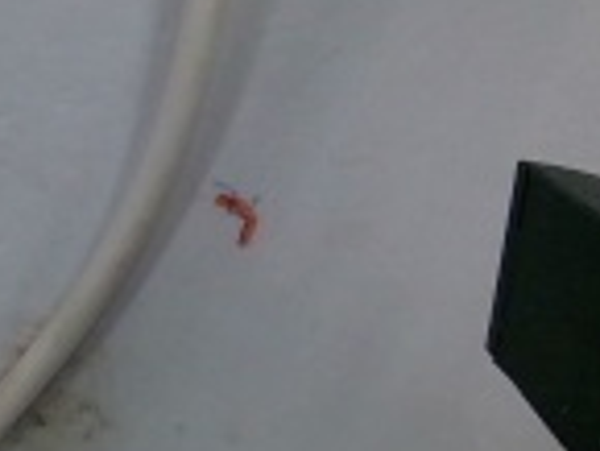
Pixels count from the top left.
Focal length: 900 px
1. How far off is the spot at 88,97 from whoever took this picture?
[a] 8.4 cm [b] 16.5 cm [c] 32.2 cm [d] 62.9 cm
b
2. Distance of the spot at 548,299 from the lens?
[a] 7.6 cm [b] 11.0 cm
b
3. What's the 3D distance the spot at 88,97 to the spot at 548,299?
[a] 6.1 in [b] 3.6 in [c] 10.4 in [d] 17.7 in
b
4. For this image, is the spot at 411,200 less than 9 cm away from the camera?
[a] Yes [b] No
b
